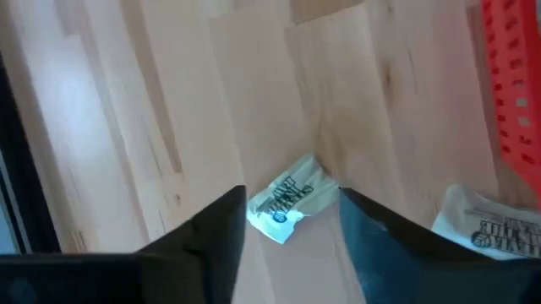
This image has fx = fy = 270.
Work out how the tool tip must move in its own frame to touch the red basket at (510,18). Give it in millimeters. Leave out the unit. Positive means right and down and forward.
75, -68, 12
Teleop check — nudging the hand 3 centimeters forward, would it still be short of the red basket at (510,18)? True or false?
False.
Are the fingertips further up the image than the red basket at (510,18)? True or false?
False.
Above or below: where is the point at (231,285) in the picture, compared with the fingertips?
Below.
